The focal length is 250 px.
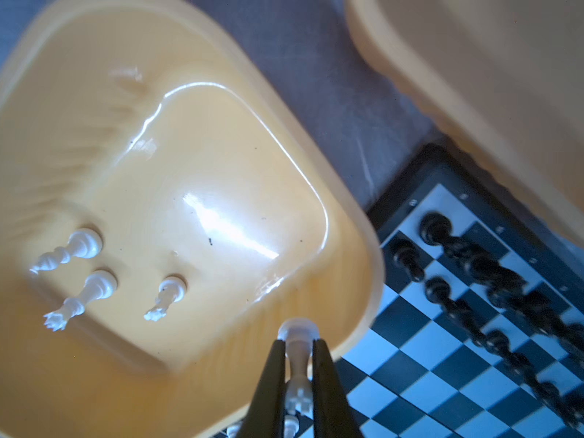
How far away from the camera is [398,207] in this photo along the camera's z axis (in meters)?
0.143

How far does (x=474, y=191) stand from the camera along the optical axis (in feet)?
0.448

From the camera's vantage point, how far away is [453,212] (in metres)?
0.141

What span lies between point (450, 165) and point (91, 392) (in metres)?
0.287

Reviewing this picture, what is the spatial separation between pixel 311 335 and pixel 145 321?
0.533ft

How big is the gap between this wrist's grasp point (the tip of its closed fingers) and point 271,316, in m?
0.083

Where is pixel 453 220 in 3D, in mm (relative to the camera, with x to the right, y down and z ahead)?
(95, 1, 143)

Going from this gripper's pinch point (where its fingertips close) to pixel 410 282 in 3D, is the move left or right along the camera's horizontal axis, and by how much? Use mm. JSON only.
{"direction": "right", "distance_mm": 76}

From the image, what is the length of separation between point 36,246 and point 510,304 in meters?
0.315

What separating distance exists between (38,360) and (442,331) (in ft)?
0.936

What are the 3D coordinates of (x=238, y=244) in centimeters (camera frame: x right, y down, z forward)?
(-3.6, 1.6, 17.2)

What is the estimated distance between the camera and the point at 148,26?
0.085m

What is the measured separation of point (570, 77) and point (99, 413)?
1.174 ft

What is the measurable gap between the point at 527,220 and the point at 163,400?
28.3cm

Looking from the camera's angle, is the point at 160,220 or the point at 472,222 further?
the point at 160,220

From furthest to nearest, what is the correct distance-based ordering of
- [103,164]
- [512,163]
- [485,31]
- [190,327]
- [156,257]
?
[190,327] → [156,257] → [103,164] → [485,31] → [512,163]

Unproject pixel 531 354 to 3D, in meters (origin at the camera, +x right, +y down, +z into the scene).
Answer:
(0.172, 0.091, 0.174)

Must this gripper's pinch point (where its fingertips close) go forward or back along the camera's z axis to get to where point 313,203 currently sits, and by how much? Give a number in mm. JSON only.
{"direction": "forward", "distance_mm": 62}

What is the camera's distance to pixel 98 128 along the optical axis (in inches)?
5.32

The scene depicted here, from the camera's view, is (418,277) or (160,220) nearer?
(418,277)

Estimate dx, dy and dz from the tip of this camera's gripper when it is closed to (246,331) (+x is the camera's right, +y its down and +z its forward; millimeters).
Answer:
(-34, 29, 87)

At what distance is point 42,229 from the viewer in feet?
0.560

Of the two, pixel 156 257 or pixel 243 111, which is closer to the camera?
pixel 243 111

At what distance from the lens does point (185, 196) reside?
0.162m

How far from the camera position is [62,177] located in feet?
0.484

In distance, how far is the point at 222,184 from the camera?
0.157 meters

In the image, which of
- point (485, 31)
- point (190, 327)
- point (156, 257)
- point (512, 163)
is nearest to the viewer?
point (512, 163)
